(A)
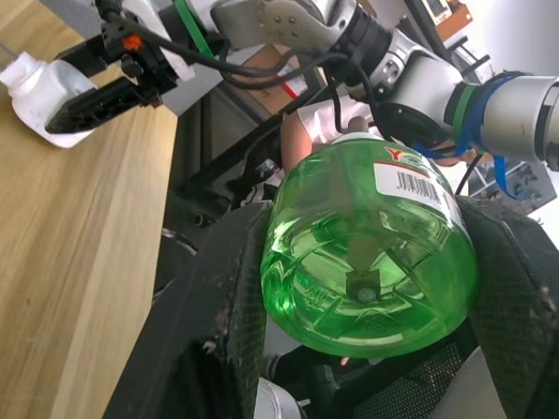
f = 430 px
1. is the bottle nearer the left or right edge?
right
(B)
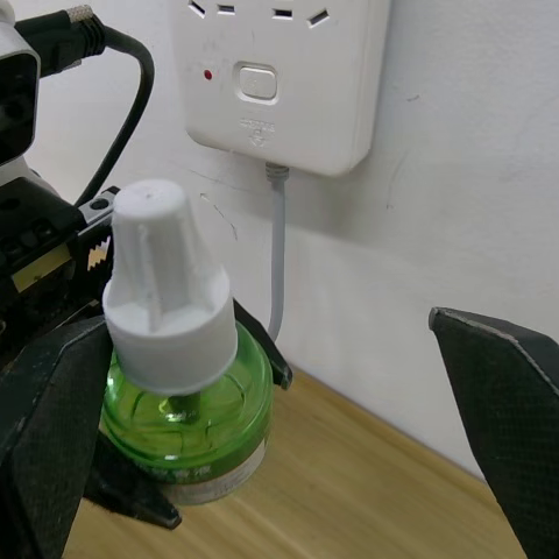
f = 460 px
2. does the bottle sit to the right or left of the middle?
left
